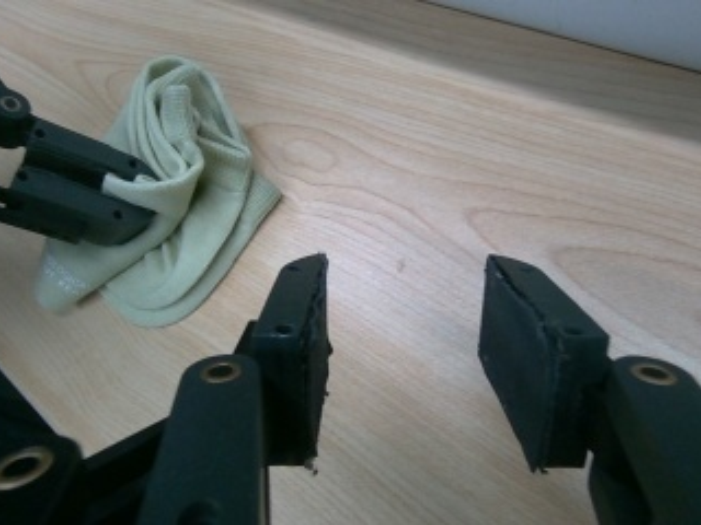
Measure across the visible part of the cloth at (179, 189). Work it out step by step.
Real size ≈ 8.7 cm
Endpoints: (114, 307), (226, 106)
Size in the image = √((226 - 114)² + (307 - 106)²) = 230 px
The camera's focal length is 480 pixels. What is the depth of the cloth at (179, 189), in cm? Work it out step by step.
Distance = focal length · real size / size in the image = 480 · 8.7 / 230 = 18.2 cm
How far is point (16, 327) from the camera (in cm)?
18.8
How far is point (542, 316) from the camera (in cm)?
7.5
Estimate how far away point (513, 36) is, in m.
0.17
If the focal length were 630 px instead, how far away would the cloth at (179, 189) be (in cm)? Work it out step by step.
Distance = focal length · real size / size in the image = 630 · 8.7 / 230 = 23.8 cm
